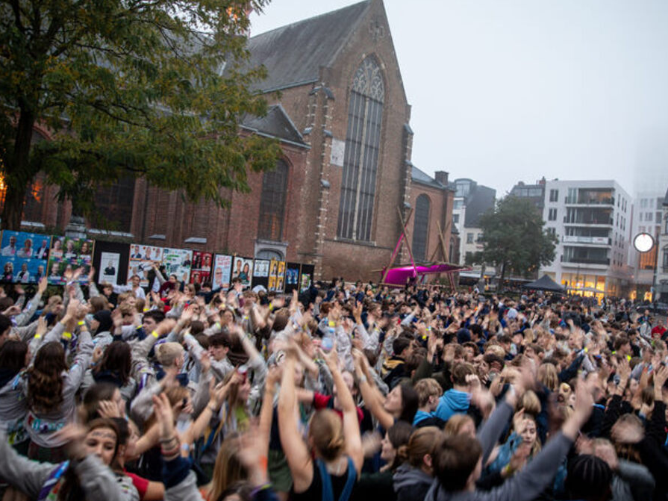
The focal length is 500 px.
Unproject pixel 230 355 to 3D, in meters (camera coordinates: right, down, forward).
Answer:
(-1.11, 1.14, 5.57)

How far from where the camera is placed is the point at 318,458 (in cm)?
278

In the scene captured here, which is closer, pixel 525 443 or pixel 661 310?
pixel 525 443

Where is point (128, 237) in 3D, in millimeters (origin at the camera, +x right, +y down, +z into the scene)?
(-11392, -758, 29088)

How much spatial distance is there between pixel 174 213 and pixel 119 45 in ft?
62.7

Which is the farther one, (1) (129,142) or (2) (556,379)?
(1) (129,142)

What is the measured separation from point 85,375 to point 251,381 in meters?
1.84

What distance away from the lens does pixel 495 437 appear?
3.05 meters

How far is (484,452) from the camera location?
2.90m

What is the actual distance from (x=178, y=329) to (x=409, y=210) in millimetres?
34792

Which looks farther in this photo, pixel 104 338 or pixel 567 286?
pixel 567 286

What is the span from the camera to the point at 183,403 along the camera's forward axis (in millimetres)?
3441

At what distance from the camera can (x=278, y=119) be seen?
35284mm

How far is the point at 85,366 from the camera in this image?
14.8 ft

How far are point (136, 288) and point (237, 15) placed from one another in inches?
294

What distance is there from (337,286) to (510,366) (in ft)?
58.6

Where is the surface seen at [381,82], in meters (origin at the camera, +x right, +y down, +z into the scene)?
(3.64, -12.69, 37.82)

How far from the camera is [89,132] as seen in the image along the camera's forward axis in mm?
12394

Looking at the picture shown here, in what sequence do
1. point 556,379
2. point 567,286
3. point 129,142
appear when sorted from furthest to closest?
point 567,286 > point 129,142 > point 556,379

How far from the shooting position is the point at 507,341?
8247mm

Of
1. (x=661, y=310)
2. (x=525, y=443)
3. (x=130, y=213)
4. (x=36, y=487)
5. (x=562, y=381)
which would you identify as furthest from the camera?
(x=661, y=310)

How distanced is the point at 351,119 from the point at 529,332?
1177 inches

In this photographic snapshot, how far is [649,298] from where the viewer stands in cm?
5644
